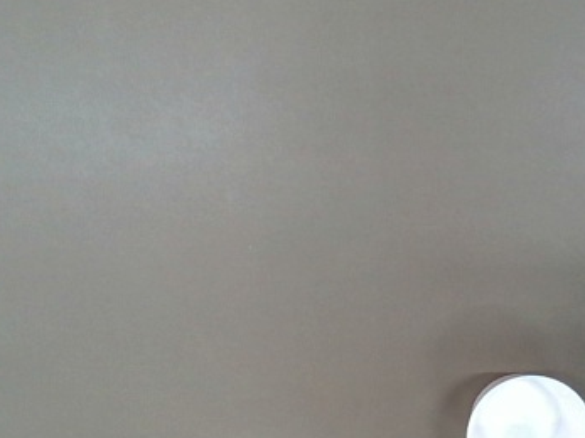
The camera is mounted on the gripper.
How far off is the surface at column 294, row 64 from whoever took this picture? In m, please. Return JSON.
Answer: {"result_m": 0.63}
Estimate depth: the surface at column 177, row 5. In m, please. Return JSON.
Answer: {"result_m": 0.64}
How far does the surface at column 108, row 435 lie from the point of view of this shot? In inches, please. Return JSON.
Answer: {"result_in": 27}
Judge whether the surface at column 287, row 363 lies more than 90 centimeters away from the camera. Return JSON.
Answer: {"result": false}
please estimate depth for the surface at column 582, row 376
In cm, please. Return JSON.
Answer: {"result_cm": 62}
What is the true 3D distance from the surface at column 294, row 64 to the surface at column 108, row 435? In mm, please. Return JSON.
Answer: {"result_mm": 419}
